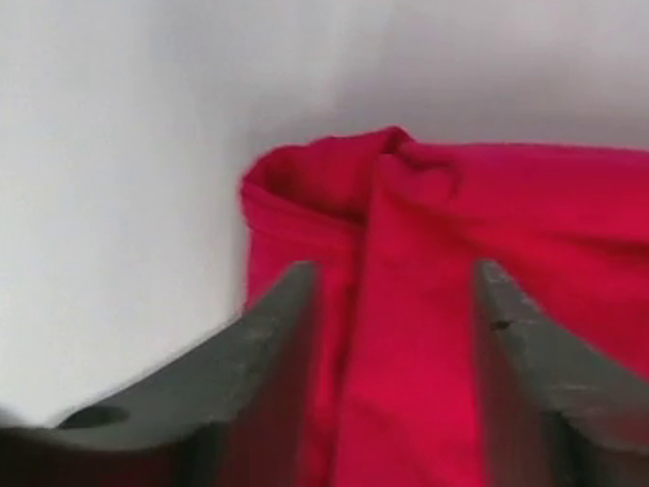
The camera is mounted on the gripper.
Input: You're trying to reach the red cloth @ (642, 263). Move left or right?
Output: right
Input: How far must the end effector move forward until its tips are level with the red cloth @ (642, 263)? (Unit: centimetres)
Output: 4.2
